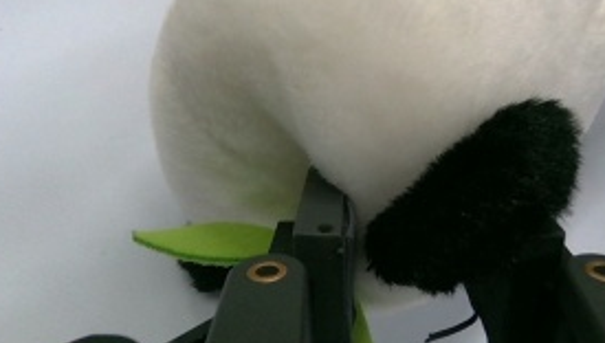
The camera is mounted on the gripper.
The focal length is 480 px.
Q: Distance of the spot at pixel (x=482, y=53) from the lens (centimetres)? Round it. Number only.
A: 8
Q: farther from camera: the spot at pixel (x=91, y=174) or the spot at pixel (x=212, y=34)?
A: spot at pixel (x=91, y=174)
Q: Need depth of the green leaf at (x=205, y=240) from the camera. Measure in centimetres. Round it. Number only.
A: 12
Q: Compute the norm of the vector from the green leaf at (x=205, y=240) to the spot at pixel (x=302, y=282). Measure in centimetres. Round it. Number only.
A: 5
